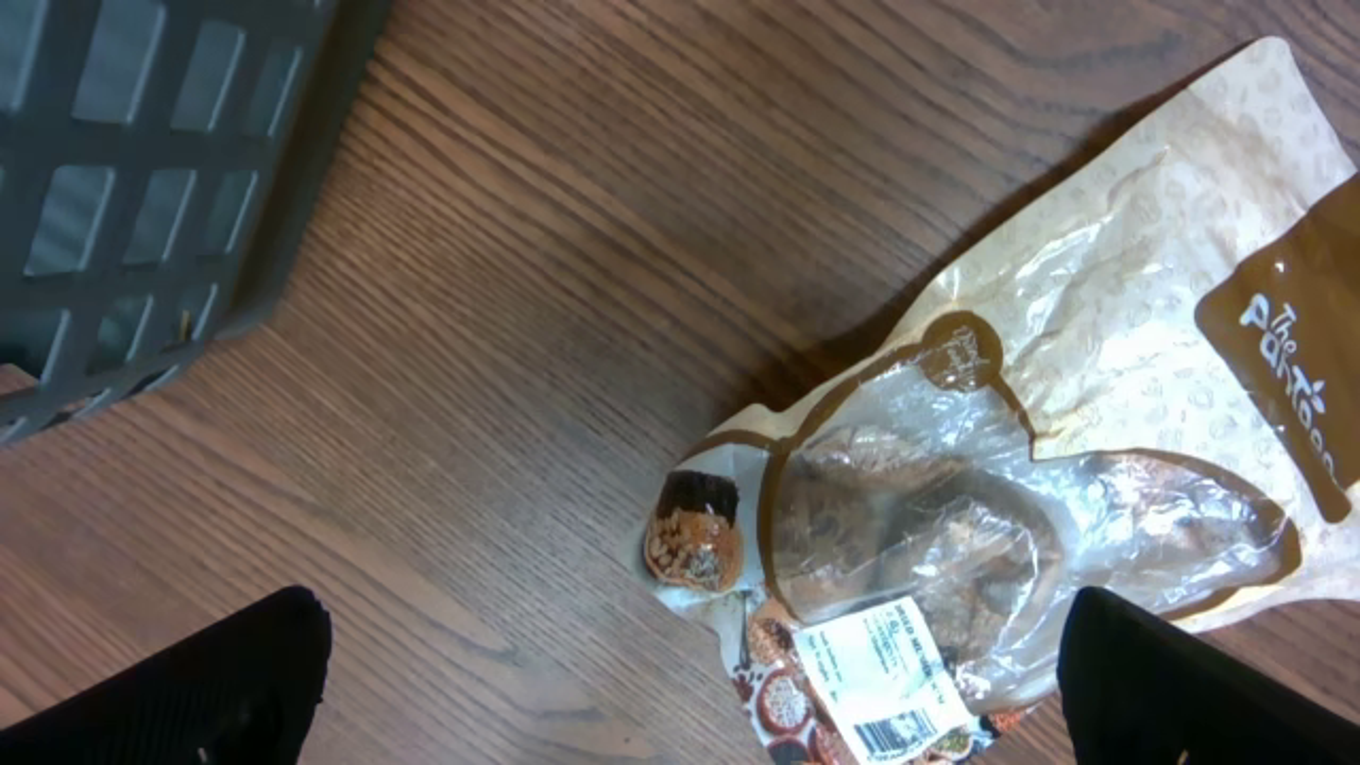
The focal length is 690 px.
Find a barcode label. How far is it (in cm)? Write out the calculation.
Location: (872, 655)
Opposite edges: (827, 709), (937, 654)
Size in the image = √((937 − 827)² + (709 − 654)²) = 123 px
Real size ≈ 3.9 cm
Depth = focal length × real size / size in the image = 690 × 3.9 / 123 = 21.9 cm
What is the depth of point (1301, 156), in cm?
18.4
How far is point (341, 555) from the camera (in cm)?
27.5
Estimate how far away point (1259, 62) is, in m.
0.184
